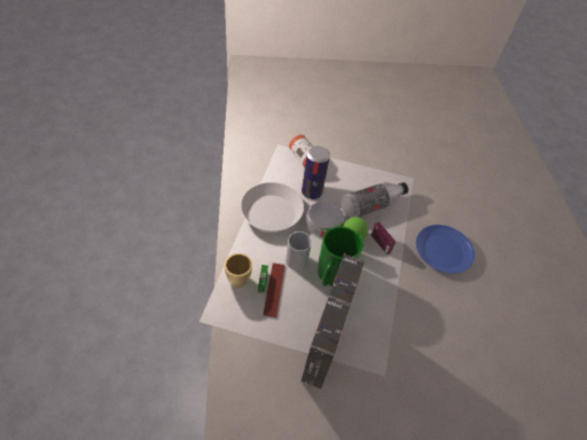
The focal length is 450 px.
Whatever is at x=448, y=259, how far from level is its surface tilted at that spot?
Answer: 0 deg.
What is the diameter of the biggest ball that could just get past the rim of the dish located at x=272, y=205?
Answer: 14.2 cm.
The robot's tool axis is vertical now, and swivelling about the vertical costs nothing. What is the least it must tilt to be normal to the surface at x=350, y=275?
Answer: 0 deg.
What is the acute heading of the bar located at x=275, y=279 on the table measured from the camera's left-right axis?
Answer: 83 deg.
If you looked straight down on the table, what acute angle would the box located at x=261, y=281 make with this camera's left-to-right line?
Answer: 84 deg.
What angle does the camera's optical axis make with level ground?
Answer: 51 deg.
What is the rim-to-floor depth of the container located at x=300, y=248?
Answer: 6.8 cm.
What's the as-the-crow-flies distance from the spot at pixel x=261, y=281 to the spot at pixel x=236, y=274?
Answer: 6.5 cm.
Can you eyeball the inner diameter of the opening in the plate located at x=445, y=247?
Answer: 12.9 cm.
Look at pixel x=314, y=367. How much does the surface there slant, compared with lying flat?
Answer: 90 deg.
